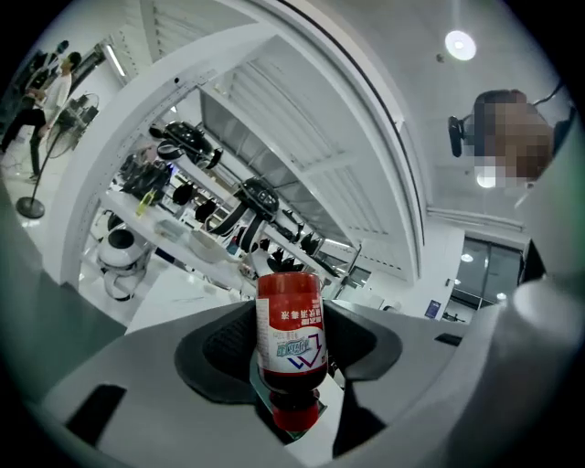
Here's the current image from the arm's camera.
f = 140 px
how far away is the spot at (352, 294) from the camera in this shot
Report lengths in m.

3.66 m.

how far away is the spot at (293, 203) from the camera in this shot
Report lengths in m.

1.42 m.

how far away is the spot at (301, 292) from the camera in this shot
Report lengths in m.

0.09 m.

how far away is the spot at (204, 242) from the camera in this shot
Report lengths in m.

0.77 m.

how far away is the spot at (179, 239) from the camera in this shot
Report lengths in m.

0.72 m.

